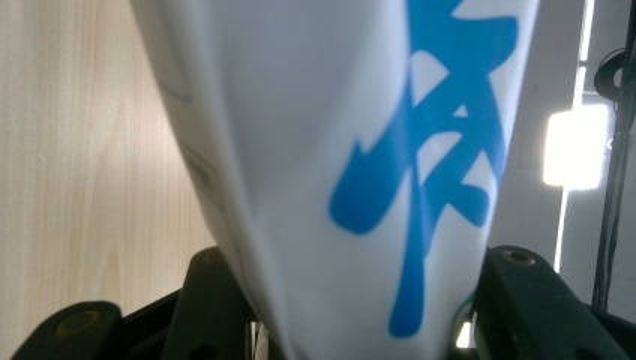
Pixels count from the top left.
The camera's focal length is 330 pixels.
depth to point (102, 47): 17 cm.
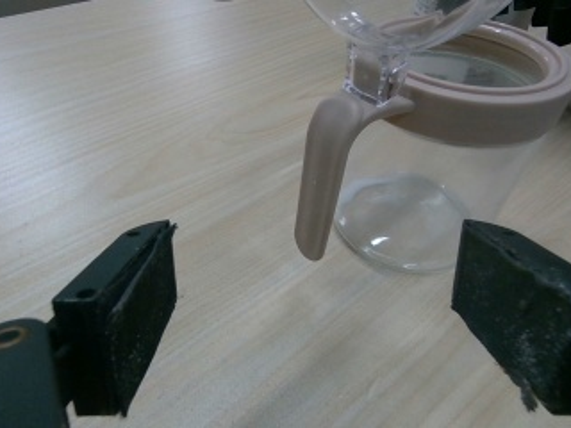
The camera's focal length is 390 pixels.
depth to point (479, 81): 17 cm.
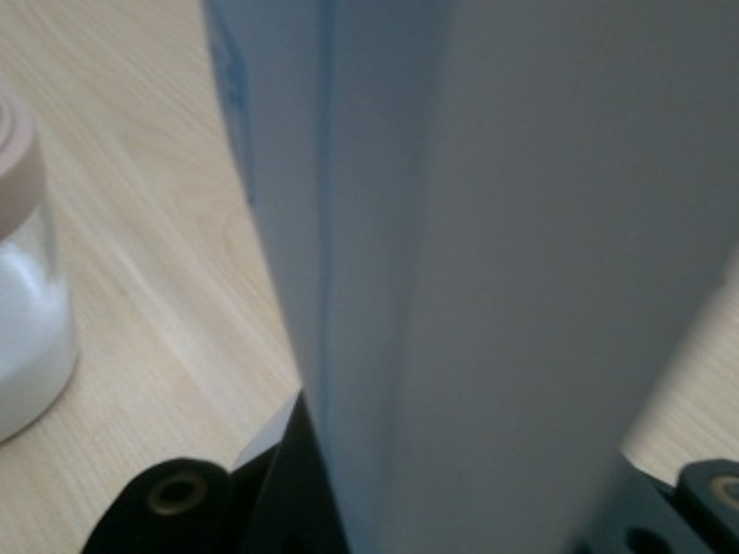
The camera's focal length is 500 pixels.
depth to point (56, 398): 17 cm.
